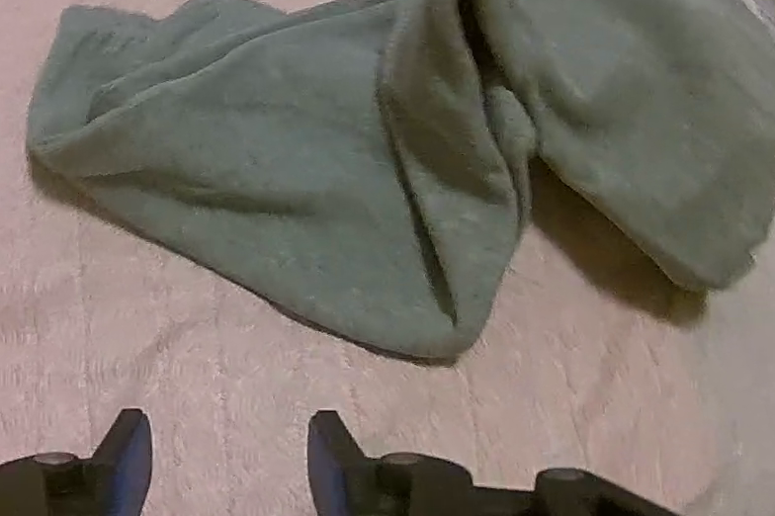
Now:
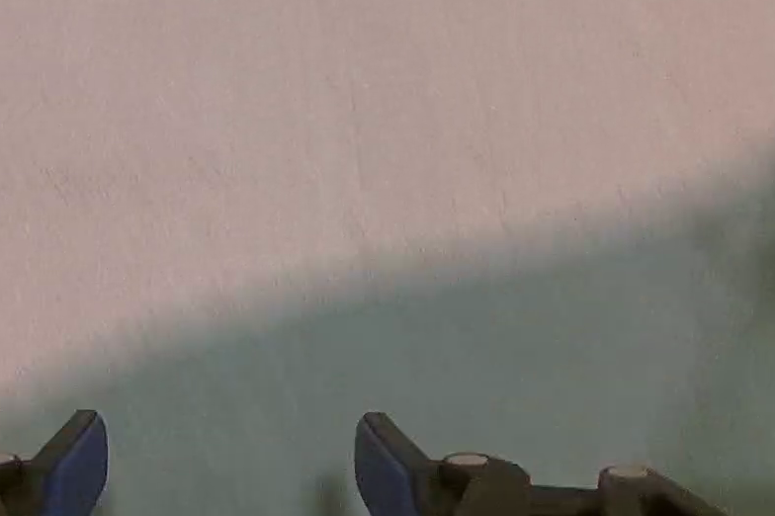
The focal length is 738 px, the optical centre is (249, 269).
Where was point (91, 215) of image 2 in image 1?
out of view
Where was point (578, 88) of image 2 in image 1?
out of view
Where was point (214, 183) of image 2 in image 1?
out of view
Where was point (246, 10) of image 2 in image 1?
out of view
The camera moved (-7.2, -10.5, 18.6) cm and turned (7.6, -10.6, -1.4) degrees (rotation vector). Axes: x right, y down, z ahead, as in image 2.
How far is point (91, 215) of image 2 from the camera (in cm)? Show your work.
Same point in image 1: out of view, so can't triangulate
Depth by eye ≈ 32.6 cm
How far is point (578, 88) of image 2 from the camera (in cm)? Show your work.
Same point in image 1: out of view, so can't triangulate
Depth by eye ≈ 36.6 cm
